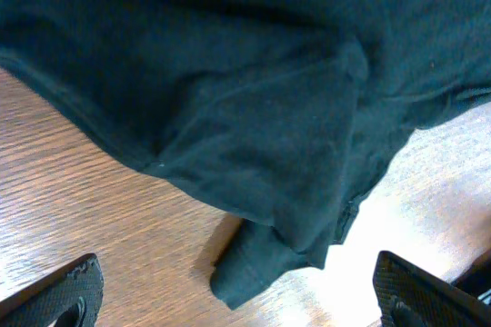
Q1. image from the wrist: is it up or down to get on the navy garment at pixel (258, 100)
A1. up

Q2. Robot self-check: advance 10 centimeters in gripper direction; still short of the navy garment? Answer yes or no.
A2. no

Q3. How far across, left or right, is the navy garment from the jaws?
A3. right by 0.9 centimeters

